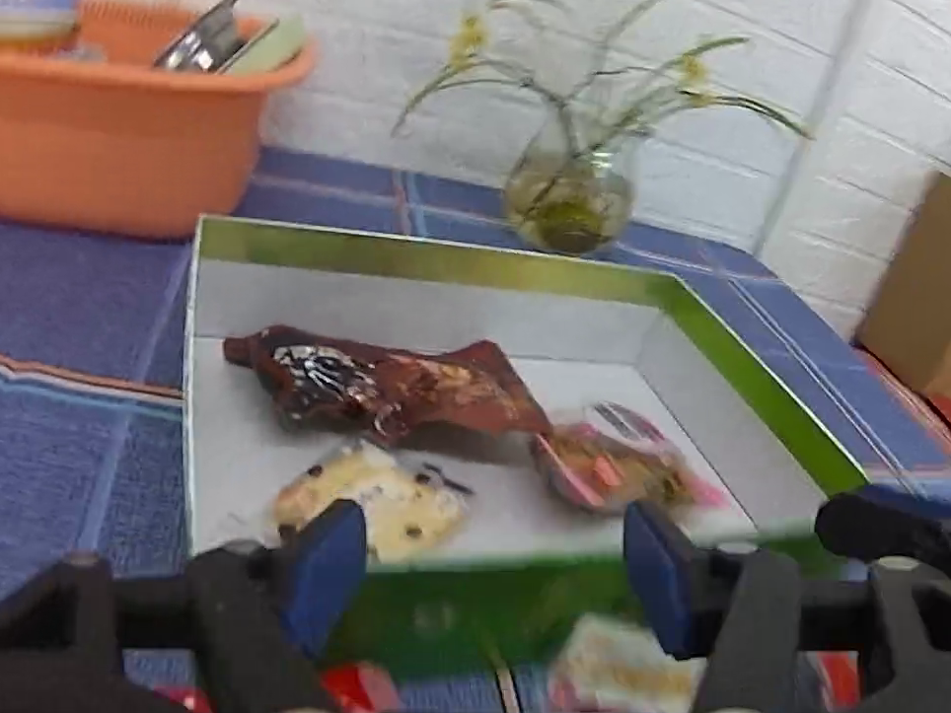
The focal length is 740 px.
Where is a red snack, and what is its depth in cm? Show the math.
Position in the image: (378, 390)
Edge pixels: (261, 379), (532, 399)
Span in pixels = √((532 − 261)² + (399 − 379)²) = 272 px
Real span ≈ 13.0 cm
Distance from the camera = focal length × real span / span in pixels = 740 × 13.0 / 272 = 35.4 cm
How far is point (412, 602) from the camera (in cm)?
20.1
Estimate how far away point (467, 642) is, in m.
0.224
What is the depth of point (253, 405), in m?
0.328
